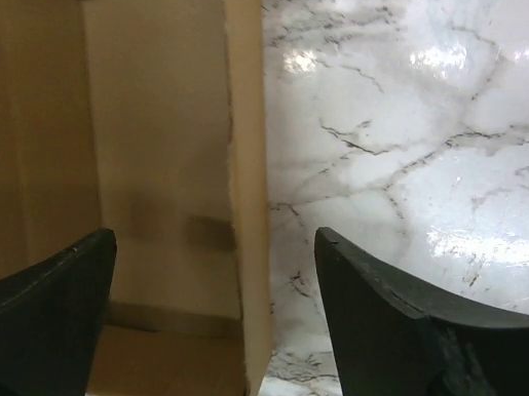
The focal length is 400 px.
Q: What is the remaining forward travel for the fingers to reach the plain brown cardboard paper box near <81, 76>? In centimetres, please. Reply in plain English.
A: The axial distance from the jaws to the plain brown cardboard paper box near <81, 76> is 8.6 cm.
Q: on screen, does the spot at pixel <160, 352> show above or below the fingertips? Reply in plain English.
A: In the photo, the spot at pixel <160, 352> is below the fingertips.
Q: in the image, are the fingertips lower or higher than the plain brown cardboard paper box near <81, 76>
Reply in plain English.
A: In the image, the fingertips appear lower than the plain brown cardboard paper box near <81, 76>.
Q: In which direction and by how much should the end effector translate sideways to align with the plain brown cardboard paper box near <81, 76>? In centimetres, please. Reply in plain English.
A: With respect to the gripper tips, the lateral displacement of the plain brown cardboard paper box near <81, 76> is 6.5 cm to the left.
